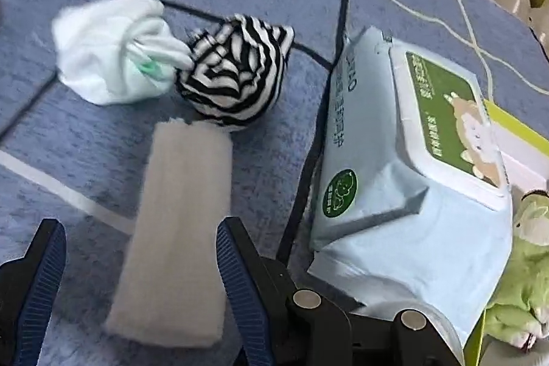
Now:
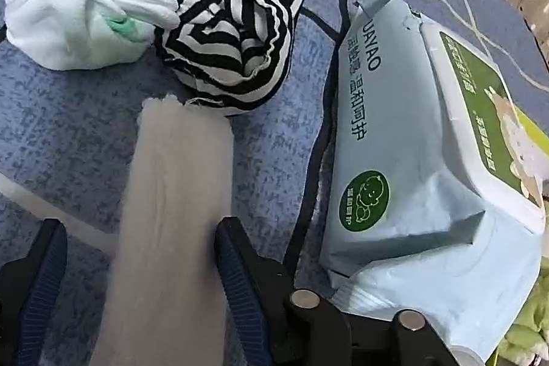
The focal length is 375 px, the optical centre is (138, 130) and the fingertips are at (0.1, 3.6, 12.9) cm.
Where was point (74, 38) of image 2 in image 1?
[112, 79]
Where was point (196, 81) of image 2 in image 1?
[205, 107]
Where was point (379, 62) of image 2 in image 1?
[355, 83]
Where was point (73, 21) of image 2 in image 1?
[111, 66]
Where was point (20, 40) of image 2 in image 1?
[70, 81]
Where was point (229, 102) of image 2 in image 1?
[228, 121]
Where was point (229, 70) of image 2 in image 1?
[227, 96]
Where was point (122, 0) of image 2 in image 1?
[147, 49]
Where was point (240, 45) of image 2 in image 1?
[238, 78]
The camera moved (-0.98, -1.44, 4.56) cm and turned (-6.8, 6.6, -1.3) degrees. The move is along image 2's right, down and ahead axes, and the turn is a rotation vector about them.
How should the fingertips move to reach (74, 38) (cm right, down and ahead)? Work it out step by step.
Same point in image 1: (112, 79)
Lens distortion: small
With the camera's turn undone = (112, 79) rotated by (6.8, -6.6, 1.3) degrees = (69, 30)
Parallax in y = 30 - 38 = -8 px, too small to triangulate
Depth by eye ~ 14.8 cm
Right of the camera ~ -2.6 cm
Down from the camera ~ -3.8 cm
From the fingertips = (right, down, depth) - fingertips = (-2.6, -3.8, 14.8) - (0.1, 3.6, 12.9) = (-2.7, -7.4, 1.9) cm
Between the fingers? no
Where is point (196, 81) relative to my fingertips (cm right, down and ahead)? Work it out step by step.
Same point in image 1: (205, 107)
Lens distortion: small
With the camera's turn undone = (205, 107) rotated by (6.8, -6.6, 1.3) degrees = (163, 63)
Parallax in x = 163 - 196 = -33 px
Pixels from centre = 163 - 138 = 25 px
Depth = (focal length * move right - pixels from centre * move ahead) / parallax = (375 * (-0.98) - 25 * 4.56) / (-33) = (-367.5 - 114) / (-33) = -481.5 / (-33) = 14.6 cm
Right of the camera = (x - centre x) * depth / focal length = (196 - 138) * 14.6 / 375 = 2.3 cm
Down from the camera = (y - centre y) * depth / focal length = (81 - 130) * 14.6 / 375 = -1.9 cm
From the fingertips = (right, down, depth) - fingertips = (2.3, -1.9, 14.6) - (0.1, 3.6, 12.9) = (2.2, -5.5, 1.7) cm
Between the fingers? no
